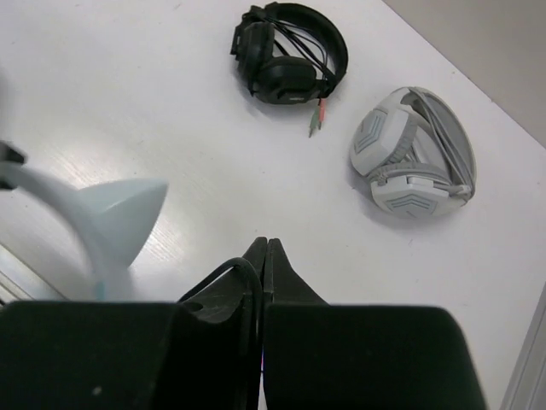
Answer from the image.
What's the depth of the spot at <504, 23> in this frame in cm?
52.8
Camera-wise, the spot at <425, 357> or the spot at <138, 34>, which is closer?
spot at <425, 357>
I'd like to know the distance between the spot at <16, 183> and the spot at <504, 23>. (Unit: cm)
67.0
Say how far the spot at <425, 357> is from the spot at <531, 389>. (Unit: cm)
63.5
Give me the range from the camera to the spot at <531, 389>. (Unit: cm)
48.8
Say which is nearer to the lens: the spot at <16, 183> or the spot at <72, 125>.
spot at <16, 183>
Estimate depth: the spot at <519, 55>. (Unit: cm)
54.7
